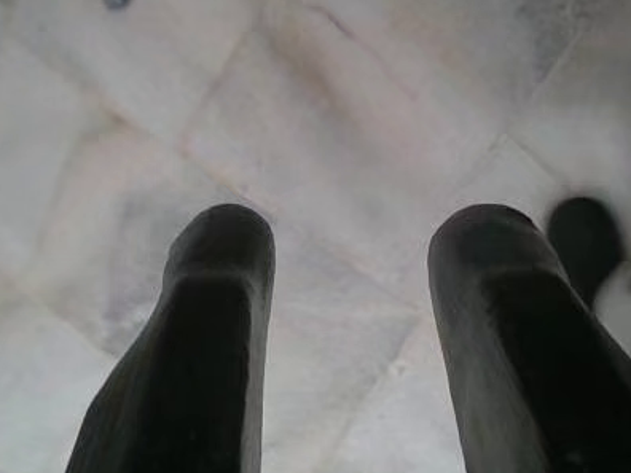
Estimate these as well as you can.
### Check whether the distance from the camera to the spot at pixel (11, 347) exceeds 100 centimetres. Answer yes or no.
No.

### Give me the range from the camera to the spot at pixel (391, 335). Roughly is fine. Say it as you would aloud.
Sixty-three centimetres.

### farther from camera: the spot at pixel (50, 400) than the spot at pixel (580, 112)? Answer yes or no.
Yes.

### Distance of the spot at pixel (367, 225) from the lens? Roughly is fine. Say it as you would aloud.
Sixty-three centimetres.

### What depth would a depth sensor at the camera report for the spot at pixel (628, 99)? Roughly is fine. Say it as you would aloud.
Fifty-six centimetres.

### depth of the spot at pixel (596, 128)
Roughly is fine. Say it as you would aloud.
Fifty-seven centimetres.

